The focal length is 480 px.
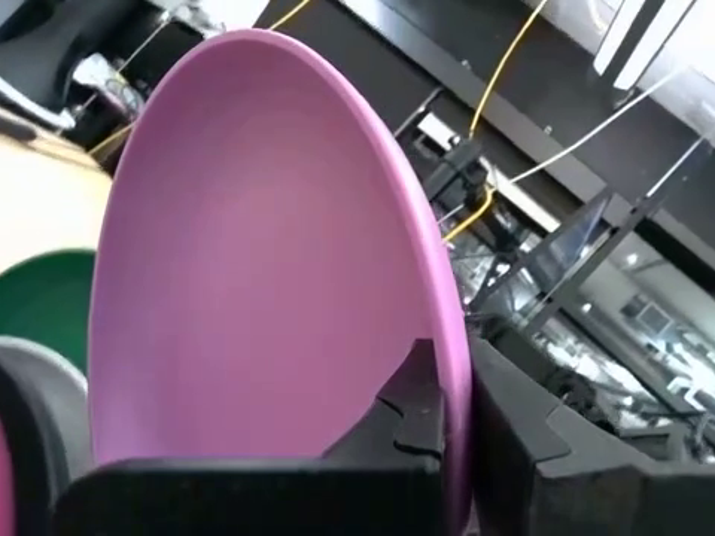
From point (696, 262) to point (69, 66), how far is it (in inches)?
142.02

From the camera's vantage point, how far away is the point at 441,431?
0.206ft

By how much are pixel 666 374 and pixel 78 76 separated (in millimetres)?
3842

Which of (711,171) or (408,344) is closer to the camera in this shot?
(408,344)

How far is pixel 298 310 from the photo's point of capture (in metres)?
0.15

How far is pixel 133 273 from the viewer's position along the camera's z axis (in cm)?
19.7

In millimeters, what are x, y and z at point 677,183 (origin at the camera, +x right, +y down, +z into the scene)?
(2172, -573, 3093)

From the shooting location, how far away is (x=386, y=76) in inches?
140.34

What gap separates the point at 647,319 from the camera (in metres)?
3.29

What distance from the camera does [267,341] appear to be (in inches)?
6.39

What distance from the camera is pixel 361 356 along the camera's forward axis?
5.18 inches

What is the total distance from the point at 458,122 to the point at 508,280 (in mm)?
2795

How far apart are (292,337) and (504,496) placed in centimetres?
9.8

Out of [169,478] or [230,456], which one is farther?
[230,456]

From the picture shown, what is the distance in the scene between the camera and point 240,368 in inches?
6.71

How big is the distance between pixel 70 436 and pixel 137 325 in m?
0.06

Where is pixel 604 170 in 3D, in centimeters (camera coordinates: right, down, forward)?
(171.0, -67.7, 320.8)

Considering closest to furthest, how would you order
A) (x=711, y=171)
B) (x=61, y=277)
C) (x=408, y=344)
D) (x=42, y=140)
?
(x=408, y=344)
(x=61, y=277)
(x=42, y=140)
(x=711, y=171)

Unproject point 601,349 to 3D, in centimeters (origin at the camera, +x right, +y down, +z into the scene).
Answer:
(175.8, 58.7, 332.9)

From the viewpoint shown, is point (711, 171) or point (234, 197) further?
point (711, 171)

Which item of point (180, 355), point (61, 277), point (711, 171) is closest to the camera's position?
point (180, 355)

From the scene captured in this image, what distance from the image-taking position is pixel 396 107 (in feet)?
11.62

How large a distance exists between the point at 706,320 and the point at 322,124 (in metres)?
3.98
